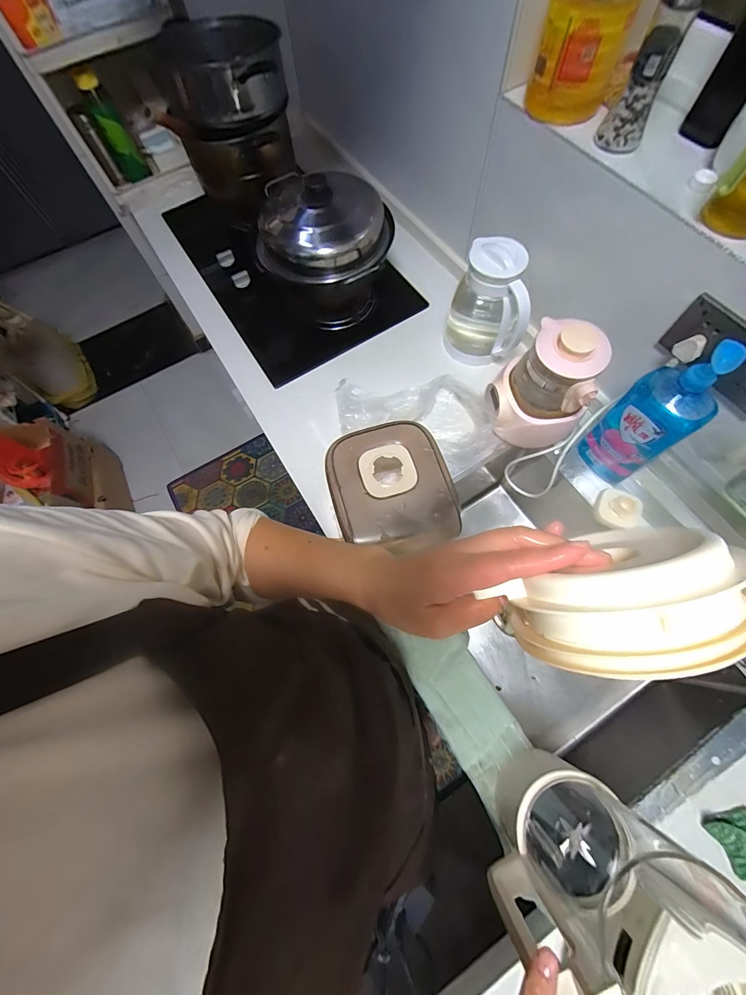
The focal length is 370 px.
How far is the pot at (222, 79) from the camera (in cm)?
77.3
